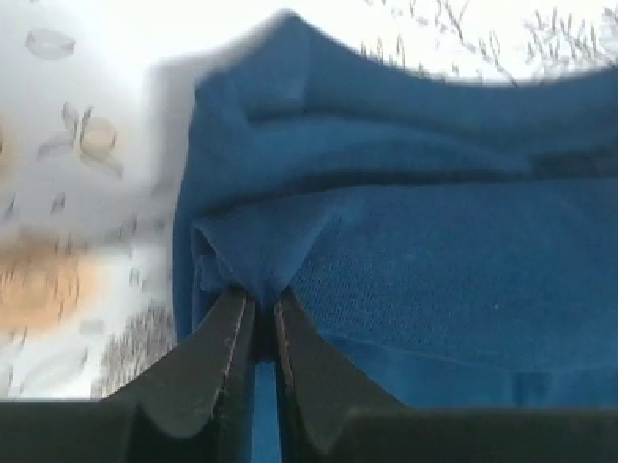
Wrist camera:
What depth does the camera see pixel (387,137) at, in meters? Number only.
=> 0.164
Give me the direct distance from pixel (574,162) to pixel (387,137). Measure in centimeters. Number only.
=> 6.7
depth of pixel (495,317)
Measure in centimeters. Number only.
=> 15.5
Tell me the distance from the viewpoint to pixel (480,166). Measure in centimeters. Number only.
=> 17.9
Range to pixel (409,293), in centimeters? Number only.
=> 15.0
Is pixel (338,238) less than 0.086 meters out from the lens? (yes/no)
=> no
